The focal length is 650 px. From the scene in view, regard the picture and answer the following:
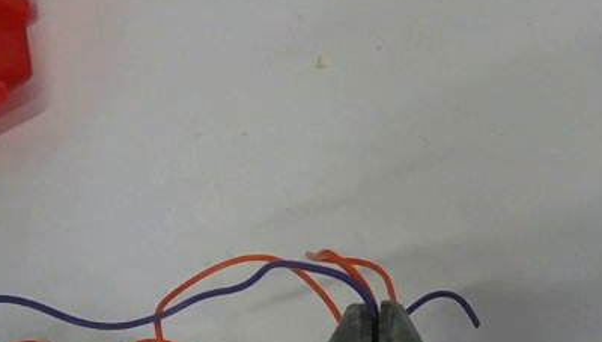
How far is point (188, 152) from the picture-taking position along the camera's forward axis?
0.939 feet

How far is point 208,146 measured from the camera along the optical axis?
28.2 centimetres

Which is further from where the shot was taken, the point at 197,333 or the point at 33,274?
the point at 33,274

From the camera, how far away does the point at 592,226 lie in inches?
7.70

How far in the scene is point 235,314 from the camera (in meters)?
0.26

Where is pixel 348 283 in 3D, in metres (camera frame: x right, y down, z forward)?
(0.018, 0.041, 0.234)

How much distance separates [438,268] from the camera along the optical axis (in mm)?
219

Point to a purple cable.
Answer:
[45, 309]

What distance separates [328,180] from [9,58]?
0.18 meters

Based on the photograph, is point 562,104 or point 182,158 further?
point 182,158

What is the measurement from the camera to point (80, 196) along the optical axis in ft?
1.03

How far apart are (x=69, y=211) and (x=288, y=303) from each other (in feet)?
0.42

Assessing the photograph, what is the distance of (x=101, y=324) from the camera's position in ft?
0.96

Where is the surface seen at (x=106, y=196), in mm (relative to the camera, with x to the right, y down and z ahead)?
(-87, 12, 306)

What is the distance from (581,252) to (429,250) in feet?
0.17

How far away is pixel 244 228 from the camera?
26.4cm

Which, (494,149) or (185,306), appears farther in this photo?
(185,306)

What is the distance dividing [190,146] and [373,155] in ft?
0.28
